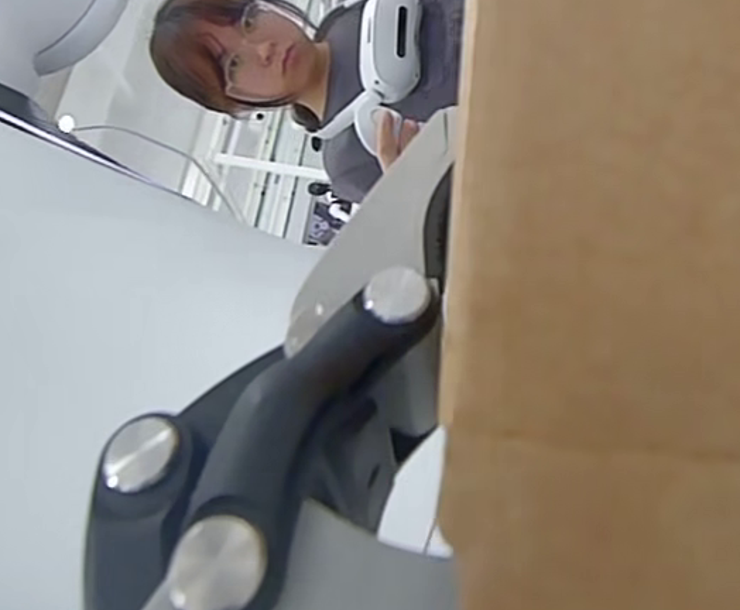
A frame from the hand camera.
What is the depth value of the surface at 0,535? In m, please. 0.351 m.
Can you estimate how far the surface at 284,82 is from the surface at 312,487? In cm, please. Roughly 87.6 cm in a straight line.
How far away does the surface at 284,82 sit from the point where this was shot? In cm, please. The camera is 88.6 cm from the surface at 284,82.
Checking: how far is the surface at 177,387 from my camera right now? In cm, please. About 37.5 cm.
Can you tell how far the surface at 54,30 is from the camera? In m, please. 0.424 m from the camera.
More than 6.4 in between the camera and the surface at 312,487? No
